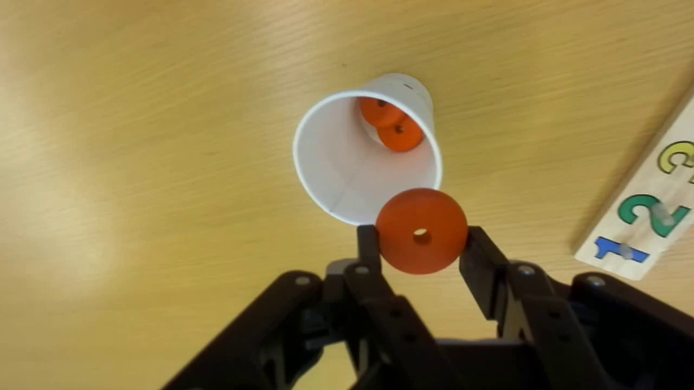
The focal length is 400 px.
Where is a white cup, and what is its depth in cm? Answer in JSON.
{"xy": [336, 156], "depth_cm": 28.5}
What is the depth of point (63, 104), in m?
0.423
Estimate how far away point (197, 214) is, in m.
0.448
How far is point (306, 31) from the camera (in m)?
0.315
